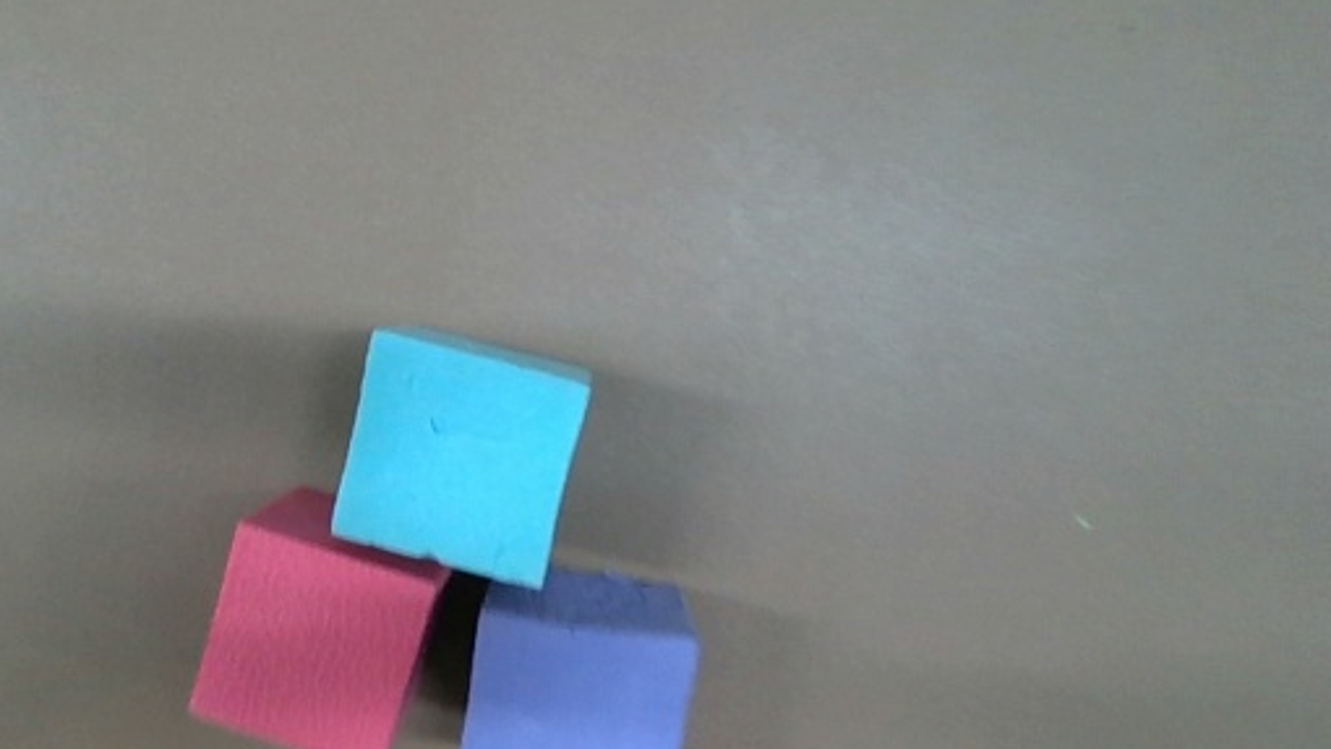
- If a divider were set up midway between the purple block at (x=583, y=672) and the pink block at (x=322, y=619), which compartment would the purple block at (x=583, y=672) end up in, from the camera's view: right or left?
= right
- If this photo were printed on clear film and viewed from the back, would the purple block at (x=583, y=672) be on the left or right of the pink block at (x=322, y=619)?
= left
